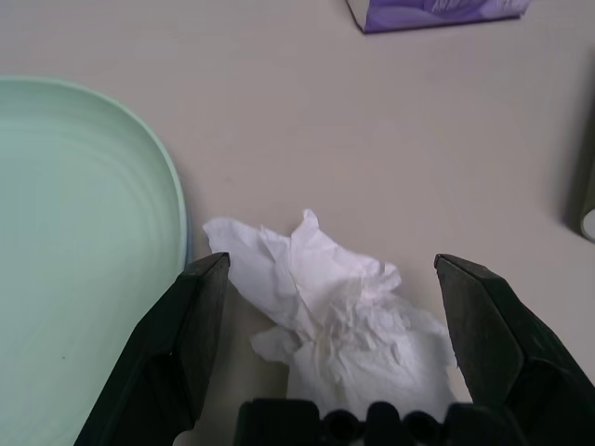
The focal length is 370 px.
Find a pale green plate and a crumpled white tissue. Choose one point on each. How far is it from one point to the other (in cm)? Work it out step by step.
Pale green plate: pixel (84, 251), depth: about 15.8 cm
Crumpled white tissue: pixel (330, 320), depth: about 12.4 cm
Offset across the image: about 10.7 cm
Depth offset = 15.8 - 12.4 = 3.4 cm
Distance = sqrt(offset across the image^2 + depth offset^2) = sqrt(10.7^2 + 3.4^2) = 11.2 cm
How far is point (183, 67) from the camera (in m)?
0.229
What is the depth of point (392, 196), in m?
0.183
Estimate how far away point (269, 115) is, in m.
0.209
